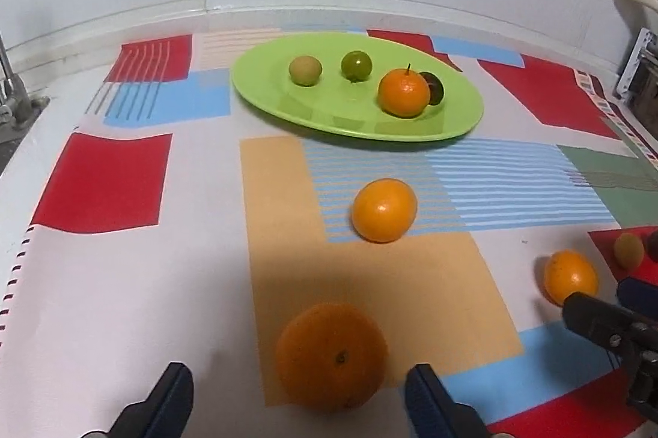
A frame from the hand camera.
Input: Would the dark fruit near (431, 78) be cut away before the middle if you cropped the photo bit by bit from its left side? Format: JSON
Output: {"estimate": "no"}
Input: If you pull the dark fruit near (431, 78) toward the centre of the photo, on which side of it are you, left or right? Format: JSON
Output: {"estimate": "left"}
